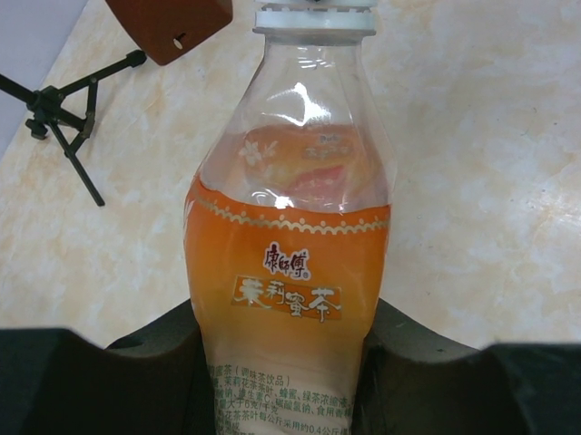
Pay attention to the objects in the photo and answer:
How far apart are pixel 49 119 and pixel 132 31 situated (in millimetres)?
127

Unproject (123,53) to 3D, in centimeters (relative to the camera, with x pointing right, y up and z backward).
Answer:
(-21.1, 20.7, -49.0)

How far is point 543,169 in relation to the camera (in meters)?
0.25

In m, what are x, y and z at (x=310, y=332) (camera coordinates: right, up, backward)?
(0.004, -0.023, -0.079)

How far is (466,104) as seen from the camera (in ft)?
0.93

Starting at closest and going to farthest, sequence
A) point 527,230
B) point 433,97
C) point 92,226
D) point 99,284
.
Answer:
point 527,230, point 433,97, point 99,284, point 92,226

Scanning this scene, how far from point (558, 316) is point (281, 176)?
22.0 cm

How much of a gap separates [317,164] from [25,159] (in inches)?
22.55

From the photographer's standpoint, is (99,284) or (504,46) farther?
(99,284)

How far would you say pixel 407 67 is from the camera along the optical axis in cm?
31.2

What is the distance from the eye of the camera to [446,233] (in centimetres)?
26.3

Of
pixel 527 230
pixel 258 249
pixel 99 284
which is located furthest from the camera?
pixel 99 284

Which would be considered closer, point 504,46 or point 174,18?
point 504,46

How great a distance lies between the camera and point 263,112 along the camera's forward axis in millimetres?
87

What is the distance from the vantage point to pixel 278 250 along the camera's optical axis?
3.11 inches

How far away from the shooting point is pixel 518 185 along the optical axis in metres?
0.25

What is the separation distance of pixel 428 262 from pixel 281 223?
0.21 metres

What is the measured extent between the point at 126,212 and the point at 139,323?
4.65 inches

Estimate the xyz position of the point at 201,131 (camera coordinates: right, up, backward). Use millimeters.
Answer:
(-88, 85, -389)

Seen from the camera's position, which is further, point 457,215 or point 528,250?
point 457,215

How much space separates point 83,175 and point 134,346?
0.40 meters

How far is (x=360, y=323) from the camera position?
8.0 centimetres

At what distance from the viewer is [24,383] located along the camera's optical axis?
0.03 meters
